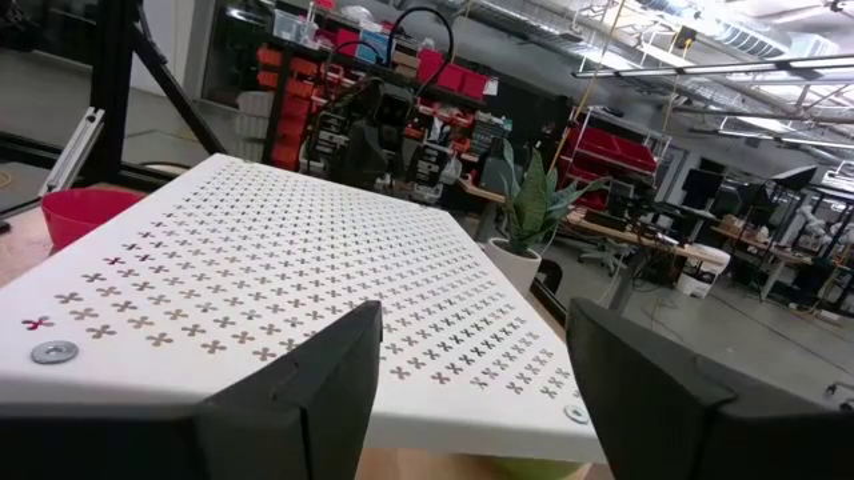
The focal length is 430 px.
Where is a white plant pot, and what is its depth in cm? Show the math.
Pixel: (517, 267)
Edges: (494, 238), (534, 278)
Size in pixels = sqrt((534 - 494)**2 + (278 - 238)**2) = 57 px
Physical size ~ 9.4 cm
Distance = focal length * physical size / size in pixels = 430 * 9.4 / 57 = 70.9 cm
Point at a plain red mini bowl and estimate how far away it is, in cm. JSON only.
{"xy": [78, 208], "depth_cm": 47.9}
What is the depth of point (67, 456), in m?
0.036
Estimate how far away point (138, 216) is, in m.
0.203
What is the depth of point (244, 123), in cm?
279.7
